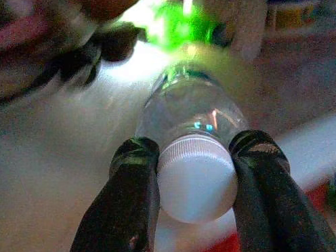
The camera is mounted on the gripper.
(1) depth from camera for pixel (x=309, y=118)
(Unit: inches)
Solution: approximately 8.9 in
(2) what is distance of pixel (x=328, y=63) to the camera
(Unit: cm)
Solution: approximately 31.0 cm
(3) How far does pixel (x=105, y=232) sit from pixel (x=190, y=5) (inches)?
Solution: approximately 14.0 in
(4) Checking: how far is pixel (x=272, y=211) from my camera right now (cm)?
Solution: approximately 6.3 cm
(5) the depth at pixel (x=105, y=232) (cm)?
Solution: approximately 6.0 cm
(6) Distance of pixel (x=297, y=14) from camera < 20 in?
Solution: yes
